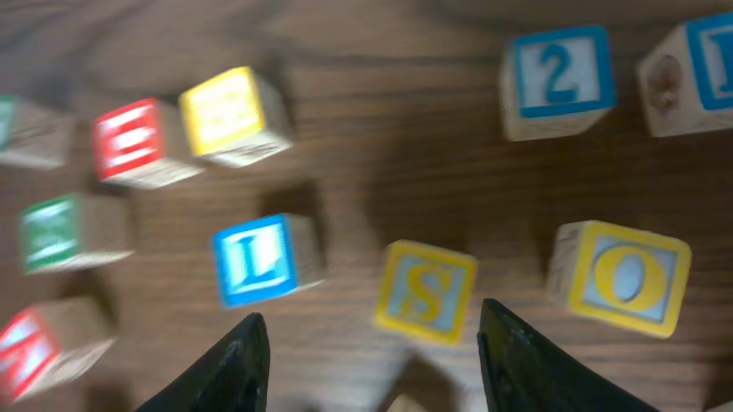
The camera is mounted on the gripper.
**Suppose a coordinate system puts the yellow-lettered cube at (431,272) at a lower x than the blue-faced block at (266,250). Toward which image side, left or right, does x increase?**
left

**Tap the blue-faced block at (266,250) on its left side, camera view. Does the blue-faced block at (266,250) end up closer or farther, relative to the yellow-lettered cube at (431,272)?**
closer

